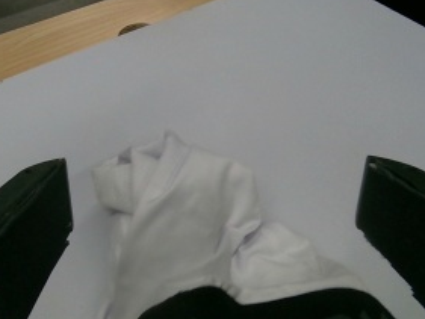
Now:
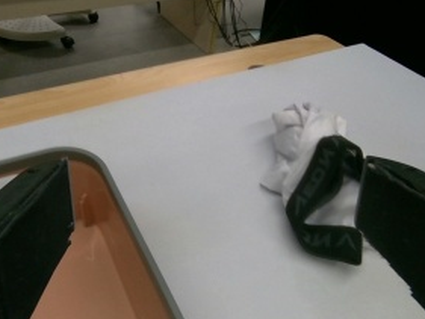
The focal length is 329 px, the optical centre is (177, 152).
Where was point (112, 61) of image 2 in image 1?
[21, 15]
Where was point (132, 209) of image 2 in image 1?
out of view
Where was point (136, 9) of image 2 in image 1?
out of view
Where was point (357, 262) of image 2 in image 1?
out of view
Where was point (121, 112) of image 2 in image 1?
out of view
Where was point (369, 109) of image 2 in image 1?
[315, 94]
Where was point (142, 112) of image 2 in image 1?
out of view
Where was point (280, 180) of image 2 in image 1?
out of view
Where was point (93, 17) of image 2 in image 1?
out of view
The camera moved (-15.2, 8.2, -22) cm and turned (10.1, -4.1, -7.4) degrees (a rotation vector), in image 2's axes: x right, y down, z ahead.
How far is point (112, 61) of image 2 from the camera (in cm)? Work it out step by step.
In image 1: (21, 15)
Lens distortion: small
Without the rotation = (21, 15) rotated by (-10.1, 4.1, 7.4) degrees = (70, 66)
Disparity in x = 70 - 112 = -42 px
Pixels from centre = 70 - 177 = -107 px
Depth = (focal length · move right - pixels from centre · move ahead) / disparity = (329 · (-15.2) - (-107) · (-22)) / (-42) = (-5000.8 - 2354) / (-42) = -7354.8 / (-42) = 175.1 cm
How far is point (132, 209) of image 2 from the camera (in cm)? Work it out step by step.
In image 1: out of view, so can't triangulate
Estimated depth ≈ 32.6 cm
